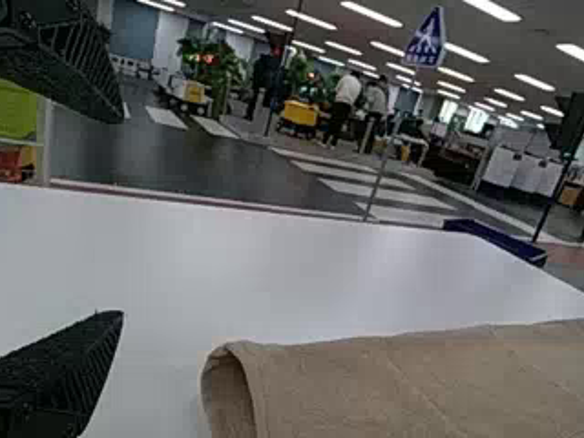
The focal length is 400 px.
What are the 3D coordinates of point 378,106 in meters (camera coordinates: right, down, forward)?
(1.533, -1.997, 7.060)

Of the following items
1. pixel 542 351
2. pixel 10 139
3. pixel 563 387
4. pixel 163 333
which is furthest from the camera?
pixel 10 139

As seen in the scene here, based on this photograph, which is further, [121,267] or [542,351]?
[542,351]

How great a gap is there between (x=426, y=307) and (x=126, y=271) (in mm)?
406

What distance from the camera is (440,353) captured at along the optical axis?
1.453 ft

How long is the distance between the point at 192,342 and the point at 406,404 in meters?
0.199

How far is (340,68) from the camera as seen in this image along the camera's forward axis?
23.377 ft

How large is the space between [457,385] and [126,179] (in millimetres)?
3391

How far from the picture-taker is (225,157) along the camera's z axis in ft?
17.142

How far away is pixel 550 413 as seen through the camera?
392 mm

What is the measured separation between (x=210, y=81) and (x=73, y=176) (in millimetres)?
4551

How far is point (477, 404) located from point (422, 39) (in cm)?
370.0

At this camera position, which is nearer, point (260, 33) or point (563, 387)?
point (563, 387)

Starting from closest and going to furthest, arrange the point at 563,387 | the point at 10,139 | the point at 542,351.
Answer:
the point at 563,387, the point at 542,351, the point at 10,139

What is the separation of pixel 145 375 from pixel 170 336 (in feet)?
0.177

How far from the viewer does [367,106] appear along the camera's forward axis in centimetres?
708.3

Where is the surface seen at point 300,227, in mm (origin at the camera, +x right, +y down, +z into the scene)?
(15, 15, 755)

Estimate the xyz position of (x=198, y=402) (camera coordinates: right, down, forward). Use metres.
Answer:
(-0.072, 0.141, 0.300)

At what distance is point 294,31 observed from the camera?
6.747 meters

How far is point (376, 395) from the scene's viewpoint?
13.89 inches

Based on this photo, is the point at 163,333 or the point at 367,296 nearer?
the point at 163,333

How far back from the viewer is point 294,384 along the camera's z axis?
335 mm

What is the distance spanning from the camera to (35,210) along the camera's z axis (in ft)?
1.713
